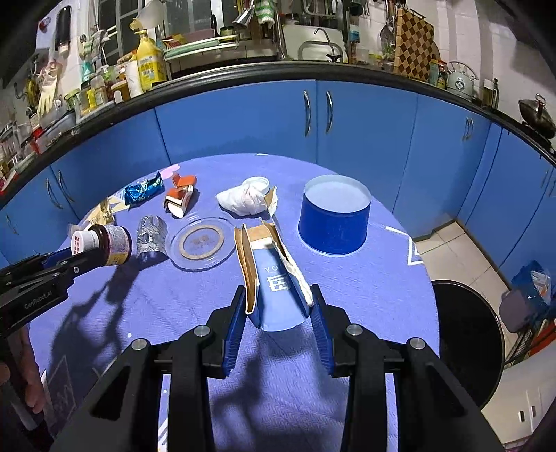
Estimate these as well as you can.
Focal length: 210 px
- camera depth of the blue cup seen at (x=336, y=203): 195 mm
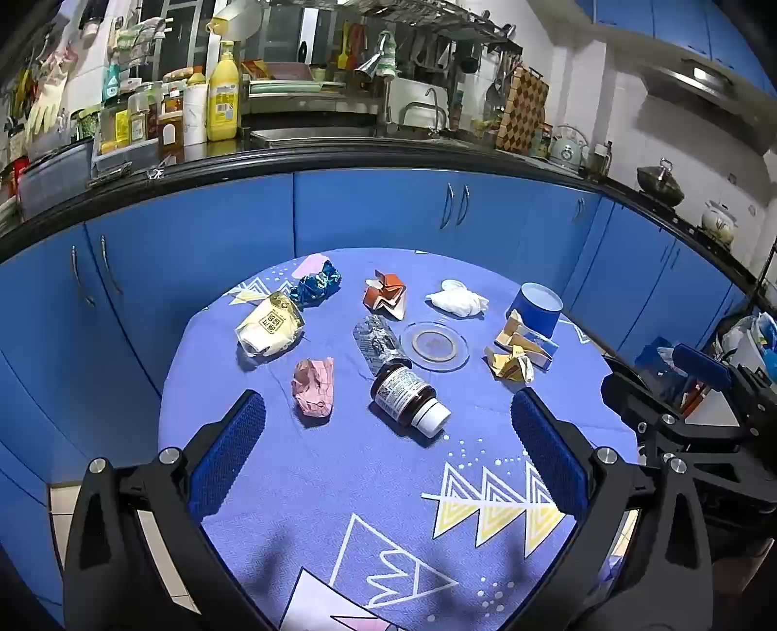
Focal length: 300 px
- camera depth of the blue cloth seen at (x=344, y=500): 198 mm
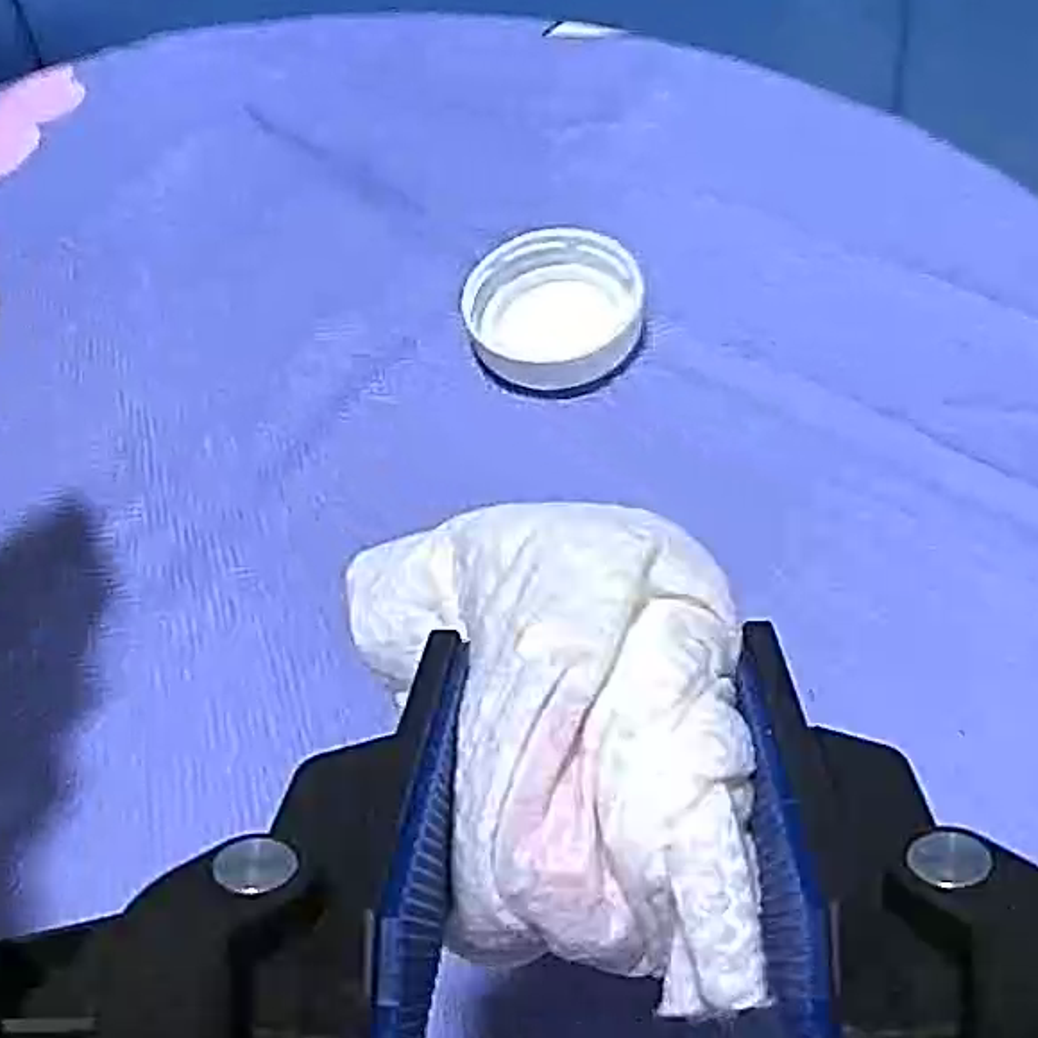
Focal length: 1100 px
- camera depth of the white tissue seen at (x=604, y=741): 99 mm
